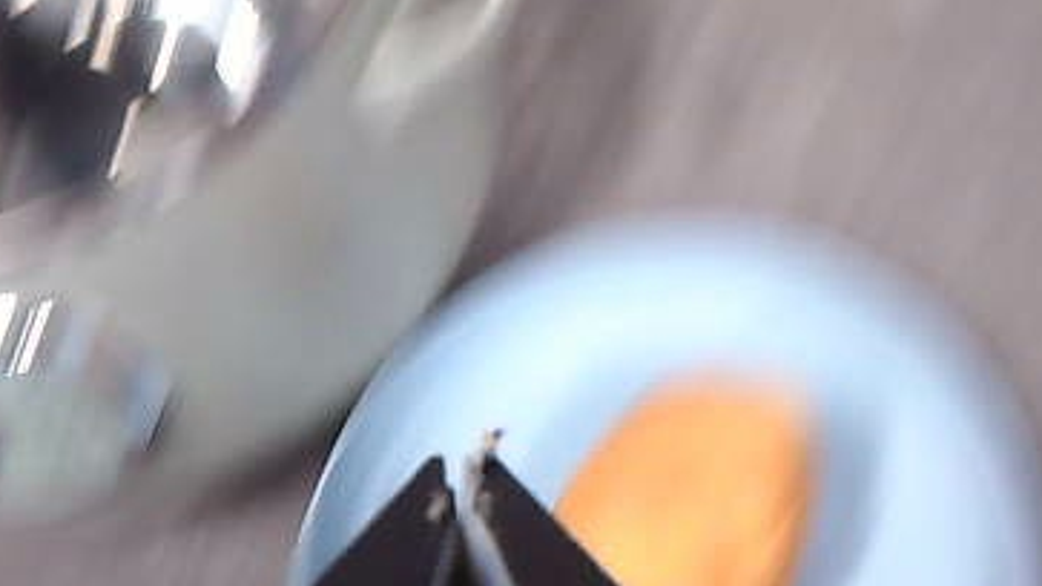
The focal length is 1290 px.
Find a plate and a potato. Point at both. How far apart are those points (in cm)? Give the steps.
Plate: pixel (928, 504), depth ≈ 35.8 cm
Potato: pixel (701, 504), depth ≈ 31.7 cm
Difference across the image ≈ 7.0 cm
Depth difference = 35.8 - 31.7 = 4.1 cm
Distance = √(difference across the image² + depth difference²) = √(7.0² + 4.1²) = 8.1 cm
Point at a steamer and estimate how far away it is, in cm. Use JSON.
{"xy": [96, 101], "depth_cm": 49.5}
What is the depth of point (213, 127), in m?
0.334
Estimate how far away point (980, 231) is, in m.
0.411
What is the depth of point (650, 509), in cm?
31.9
